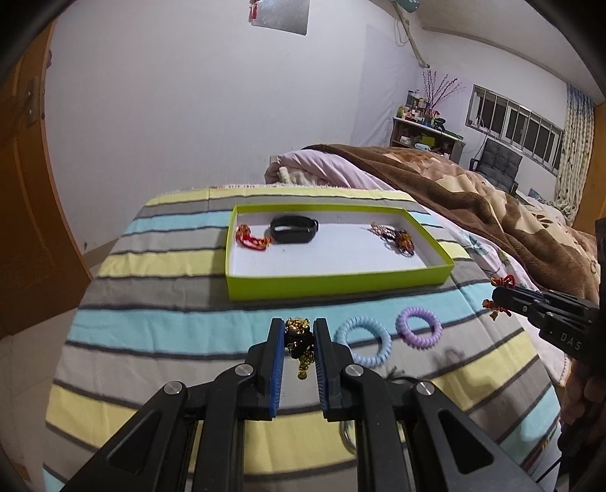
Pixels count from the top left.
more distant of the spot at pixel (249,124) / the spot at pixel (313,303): spot at pixel (249,124)
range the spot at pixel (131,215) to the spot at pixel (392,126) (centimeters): 248
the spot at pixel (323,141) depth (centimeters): 160
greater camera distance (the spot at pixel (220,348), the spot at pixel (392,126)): spot at pixel (392,126)
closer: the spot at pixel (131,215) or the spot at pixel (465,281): spot at pixel (465,281)
